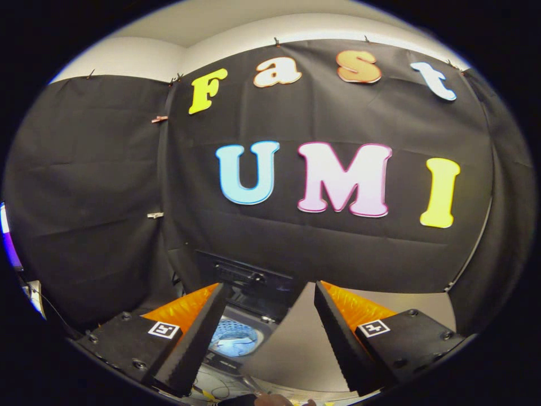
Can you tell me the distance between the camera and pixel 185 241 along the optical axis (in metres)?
1.059

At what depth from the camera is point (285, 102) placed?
0.694 meters

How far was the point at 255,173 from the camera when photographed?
797 millimetres

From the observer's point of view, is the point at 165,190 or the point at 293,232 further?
the point at 165,190

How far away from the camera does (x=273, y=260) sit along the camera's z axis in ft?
2.668

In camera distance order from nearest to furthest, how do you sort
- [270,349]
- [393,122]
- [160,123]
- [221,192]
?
1. [270,349]
2. [393,122]
3. [221,192]
4. [160,123]

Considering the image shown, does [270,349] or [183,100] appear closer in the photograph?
[270,349]

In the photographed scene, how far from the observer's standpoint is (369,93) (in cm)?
53.8

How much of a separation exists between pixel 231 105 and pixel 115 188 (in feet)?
2.724

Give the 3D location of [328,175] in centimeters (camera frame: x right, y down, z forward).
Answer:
(22.1, -12.0, 67.0)

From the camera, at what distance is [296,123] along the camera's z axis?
0.691 metres

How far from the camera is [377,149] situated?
57.7 cm

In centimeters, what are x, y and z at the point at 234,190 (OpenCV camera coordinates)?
(-17.1, -6.9, 85.6)

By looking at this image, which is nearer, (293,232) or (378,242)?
(378,242)

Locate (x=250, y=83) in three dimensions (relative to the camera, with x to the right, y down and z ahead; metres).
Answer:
(-0.102, -0.696, 0.747)

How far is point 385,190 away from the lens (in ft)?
1.920

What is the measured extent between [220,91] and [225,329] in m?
1.279

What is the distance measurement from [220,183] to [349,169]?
593 millimetres

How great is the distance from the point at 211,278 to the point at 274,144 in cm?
65.1

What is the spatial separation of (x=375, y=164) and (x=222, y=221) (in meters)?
0.755

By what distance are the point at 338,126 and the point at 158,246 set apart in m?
1.274

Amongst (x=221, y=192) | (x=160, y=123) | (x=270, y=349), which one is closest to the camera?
(x=270, y=349)

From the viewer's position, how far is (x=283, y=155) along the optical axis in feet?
2.409
